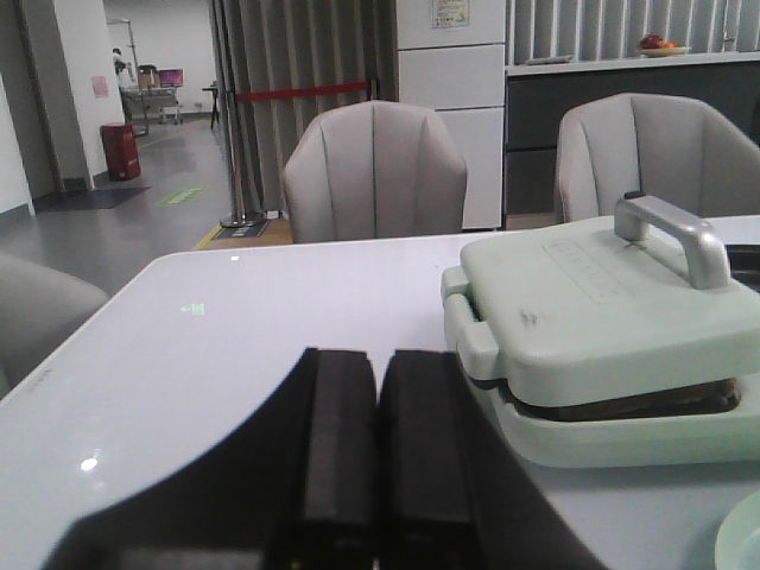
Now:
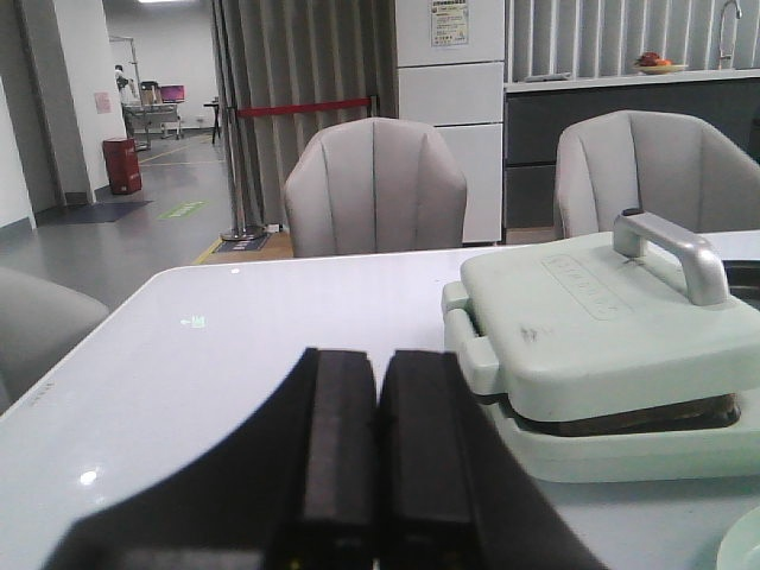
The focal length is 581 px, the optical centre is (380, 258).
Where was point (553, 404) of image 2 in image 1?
[553, 389]
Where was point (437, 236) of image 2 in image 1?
[437, 222]
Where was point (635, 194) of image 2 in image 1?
[637, 177]
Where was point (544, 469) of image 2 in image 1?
[542, 454]
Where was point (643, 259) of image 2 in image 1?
[644, 243]
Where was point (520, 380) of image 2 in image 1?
[520, 365]
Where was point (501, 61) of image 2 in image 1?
[502, 43]
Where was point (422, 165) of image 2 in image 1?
[422, 150]
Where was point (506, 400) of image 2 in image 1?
[505, 386]
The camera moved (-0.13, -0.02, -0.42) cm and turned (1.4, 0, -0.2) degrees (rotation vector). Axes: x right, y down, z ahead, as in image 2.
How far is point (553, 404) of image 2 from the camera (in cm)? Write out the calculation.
Same point in image 1: (553, 389)
Lens distortion: small
Without the rotation = (553, 389) rotated by (-1.4, 0, 0.2) degrees = (554, 405)
Parallax in x = 554 - 553 = 1 px, too small to triangulate
Estimated depth ≈ 34.4 cm
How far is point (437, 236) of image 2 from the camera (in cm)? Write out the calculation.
Same point in image 1: (437, 222)
Lens distortion: small
Without the rotation = (437, 222) rotated by (-1.4, 0, 0.2) degrees = (437, 236)
Parallax in x = 437 - 437 = 0 px, too small to triangulate
Estimated depth ≈ 155.2 cm
